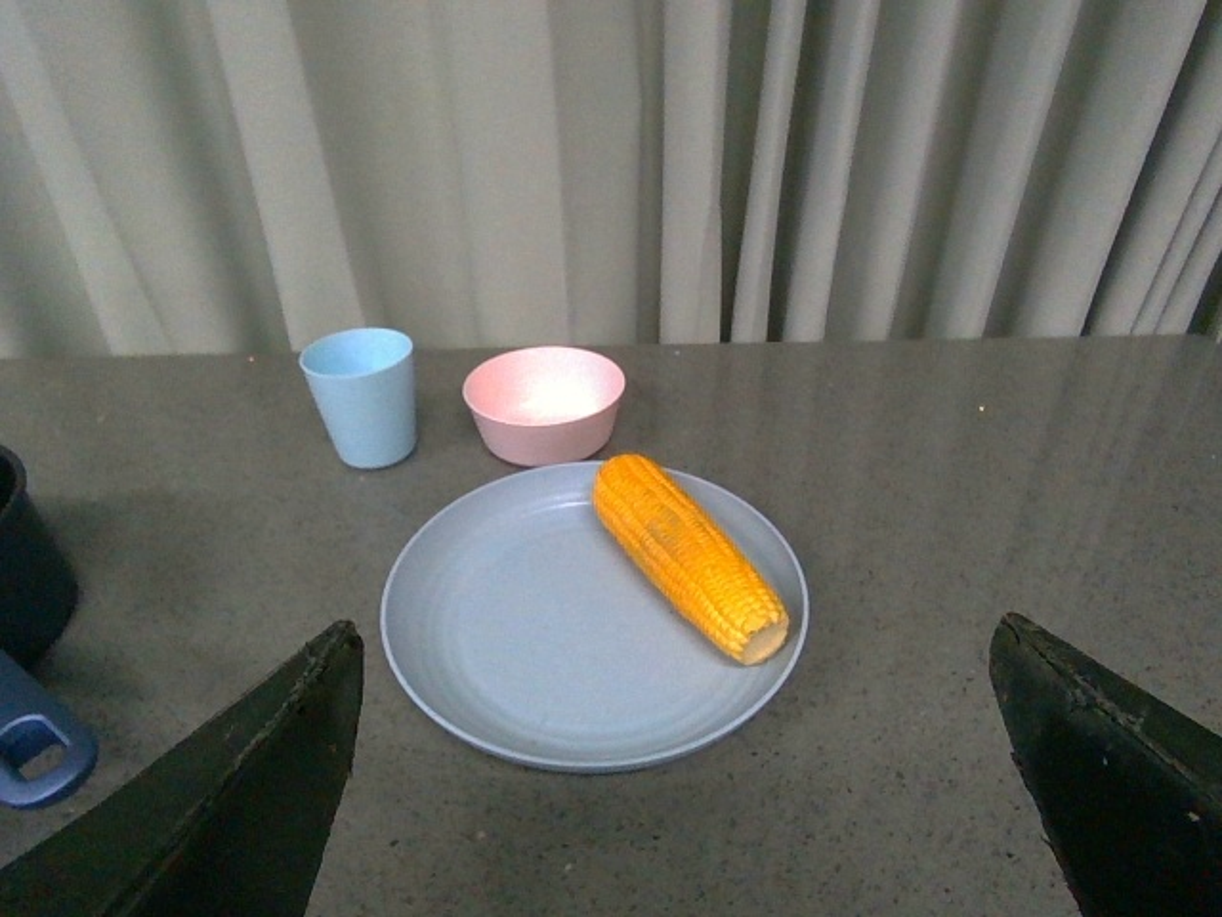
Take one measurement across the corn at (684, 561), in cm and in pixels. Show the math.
Physical span ≈ 4.6 cm
Edges: (658, 586), (720, 529)
Span in pixels = √((720 − 658)² + (586 − 529)²) = 84 px
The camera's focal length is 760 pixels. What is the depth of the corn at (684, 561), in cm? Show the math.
Depth = focal length × physical span / span in pixels = 760 × 4.6 / 84 = 41.6 cm
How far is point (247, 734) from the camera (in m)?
0.07
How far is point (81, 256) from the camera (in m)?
0.67
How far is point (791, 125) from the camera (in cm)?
63.8
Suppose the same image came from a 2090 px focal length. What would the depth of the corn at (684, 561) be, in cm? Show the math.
Depth = focal length × physical span / span in pixels = 2090 × 4.6 / 84 = 114.5 cm
